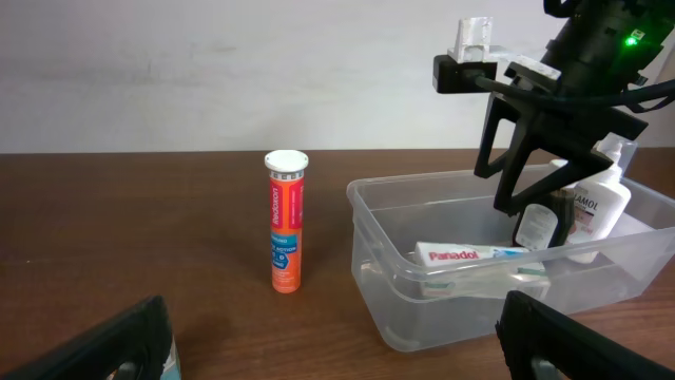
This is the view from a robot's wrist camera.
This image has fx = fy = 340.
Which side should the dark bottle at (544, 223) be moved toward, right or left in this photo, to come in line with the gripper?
left
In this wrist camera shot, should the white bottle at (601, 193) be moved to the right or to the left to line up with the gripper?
left
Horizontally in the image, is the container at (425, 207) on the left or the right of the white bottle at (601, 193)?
left
